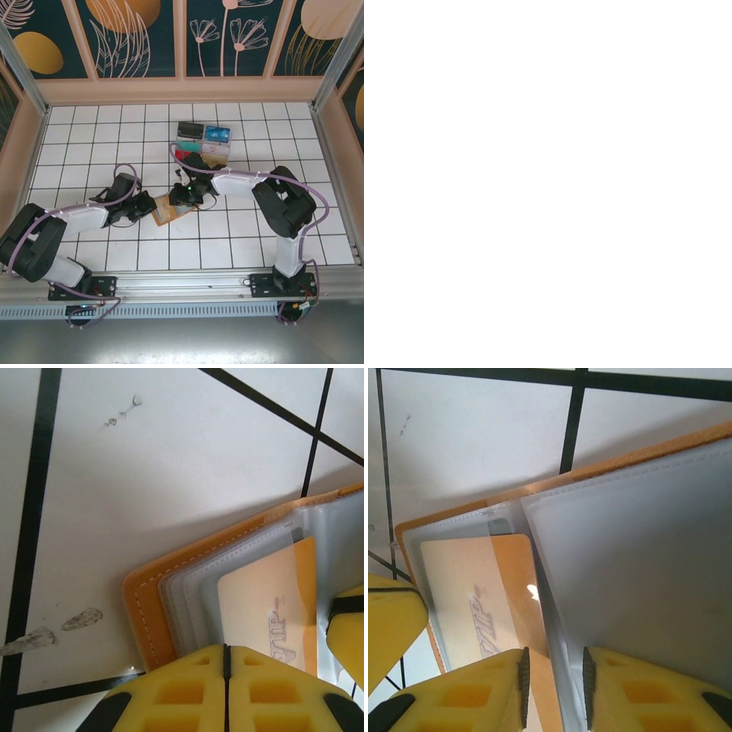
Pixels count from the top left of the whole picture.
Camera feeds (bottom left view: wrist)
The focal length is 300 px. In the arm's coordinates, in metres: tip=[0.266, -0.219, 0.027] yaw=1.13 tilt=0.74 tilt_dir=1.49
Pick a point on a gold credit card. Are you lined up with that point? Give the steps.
Gold credit card: pixel (266, 611)
Going straight down, the gripper lands at: (193, 638)
Offset right in the image ≈ 0.025 m
Offset up in the image ≈ 0.007 m
Image right, in the arm's axes = (cos(yaw), sin(yaw)) = (cos(1.13), sin(1.13)) = (0.427, 0.904)
Image up, in the arm's axes = (-sin(yaw), cos(yaw)) = (-0.904, 0.427)
Move = offset right × image right + offset up × image up = 0.025 × (0.427, 0.904) + 0.007 × (-0.904, 0.427) = (0.004, 0.026) m
Target = tip + move = (0.266, -0.219) + (0.004, 0.026) = (0.270, -0.193) m
Distance to move = √(0.004² + 0.026²) = 0.026 m
Lined up (within 0.02 m)? 0.026 ≥ 0.02, so no
